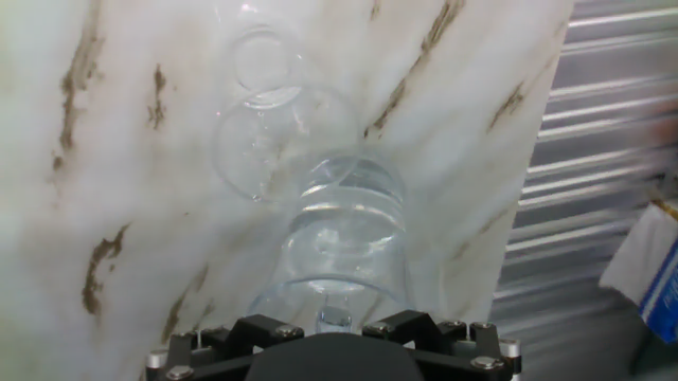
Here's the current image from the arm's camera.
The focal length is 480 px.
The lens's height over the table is 28.1 cm.
